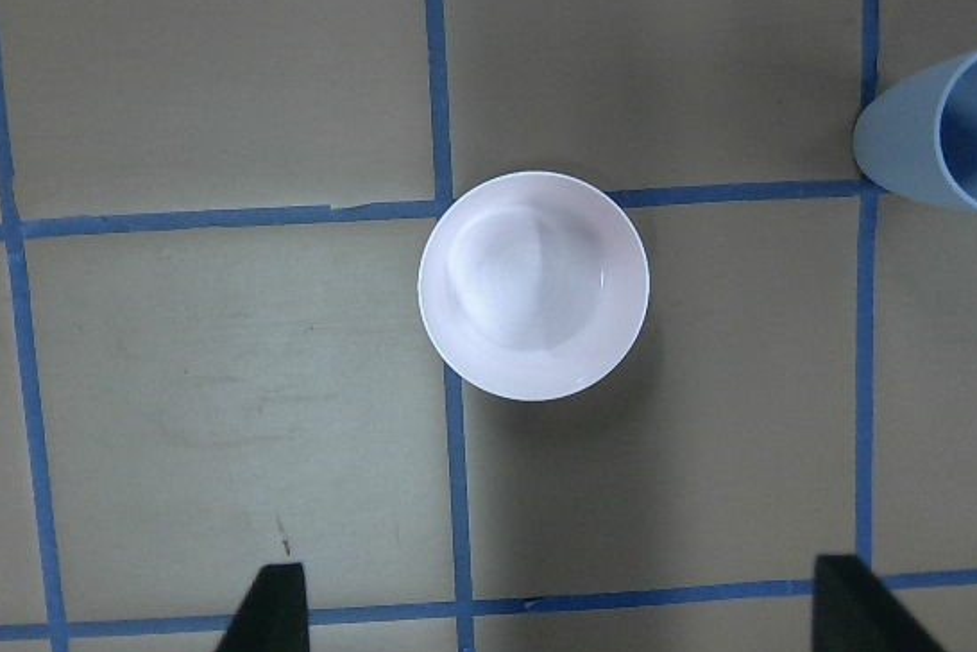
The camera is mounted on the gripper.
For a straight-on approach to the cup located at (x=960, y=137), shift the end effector 9.6 inches to the right and 4.0 inches up.
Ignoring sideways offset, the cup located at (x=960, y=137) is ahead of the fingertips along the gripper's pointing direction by 12.2 inches.
